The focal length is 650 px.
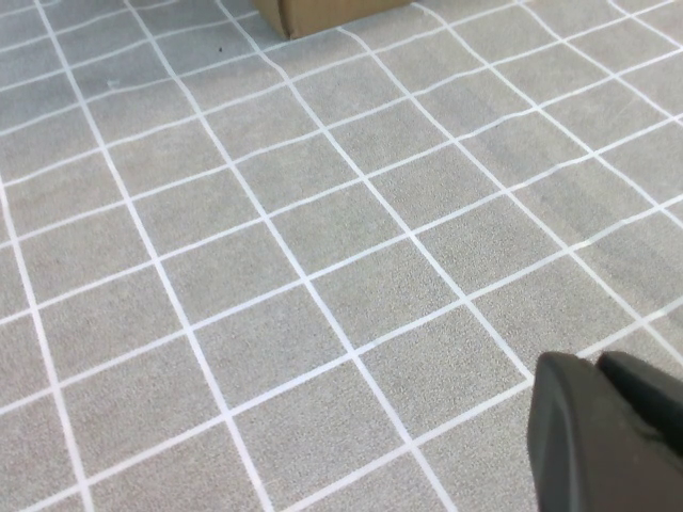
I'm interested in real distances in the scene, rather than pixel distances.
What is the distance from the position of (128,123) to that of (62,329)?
0.121 m

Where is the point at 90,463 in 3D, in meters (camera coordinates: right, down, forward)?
(-0.080, 0.063, 0.212)

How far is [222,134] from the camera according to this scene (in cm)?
31.3

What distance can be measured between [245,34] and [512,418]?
0.260 m

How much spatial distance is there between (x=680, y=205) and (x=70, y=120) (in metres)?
0.284

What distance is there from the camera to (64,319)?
0.817 ft

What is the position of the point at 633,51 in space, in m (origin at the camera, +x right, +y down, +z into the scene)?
(0.153, -0.114, 0.338)

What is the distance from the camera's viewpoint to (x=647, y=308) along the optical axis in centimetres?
23.8

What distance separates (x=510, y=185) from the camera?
28.2cm

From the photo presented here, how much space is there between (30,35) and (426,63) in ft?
0.749

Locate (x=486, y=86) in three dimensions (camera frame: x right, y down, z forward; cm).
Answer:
(7.4, -9.2, 32.6)

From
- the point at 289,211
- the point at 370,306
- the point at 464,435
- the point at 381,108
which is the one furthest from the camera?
the point at 381,108

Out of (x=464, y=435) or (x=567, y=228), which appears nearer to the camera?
(x=464, y=435)

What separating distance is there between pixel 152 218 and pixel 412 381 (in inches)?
5.29

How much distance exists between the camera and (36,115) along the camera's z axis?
32.9 cm

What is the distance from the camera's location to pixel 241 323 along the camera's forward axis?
0.800 feet

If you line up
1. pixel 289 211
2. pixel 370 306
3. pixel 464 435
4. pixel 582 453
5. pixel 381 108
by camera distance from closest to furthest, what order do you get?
pixel 582 453 < pixel 464 435 < pixel 370 306 < pixel 289 211 < pixel 381 108

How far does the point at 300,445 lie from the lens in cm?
21.3

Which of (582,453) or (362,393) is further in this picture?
(362,393)

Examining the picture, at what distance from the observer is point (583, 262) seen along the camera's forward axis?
25.3 centimetres

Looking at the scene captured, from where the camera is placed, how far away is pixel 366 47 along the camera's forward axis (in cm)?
35.1

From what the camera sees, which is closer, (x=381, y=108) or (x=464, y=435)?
(x=464, y=435)

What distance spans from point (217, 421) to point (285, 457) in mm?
27
